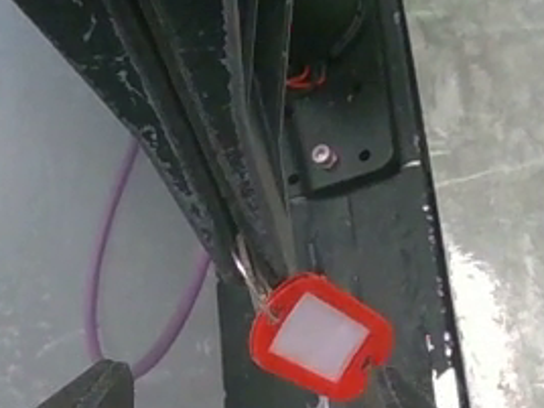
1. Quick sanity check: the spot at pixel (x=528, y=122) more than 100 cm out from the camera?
no
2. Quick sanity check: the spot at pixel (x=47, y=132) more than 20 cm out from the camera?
yes
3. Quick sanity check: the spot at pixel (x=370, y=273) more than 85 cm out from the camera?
no
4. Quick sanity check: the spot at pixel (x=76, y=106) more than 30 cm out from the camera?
yes
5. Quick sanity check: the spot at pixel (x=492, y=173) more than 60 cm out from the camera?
no
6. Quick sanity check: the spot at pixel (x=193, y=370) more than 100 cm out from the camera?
no
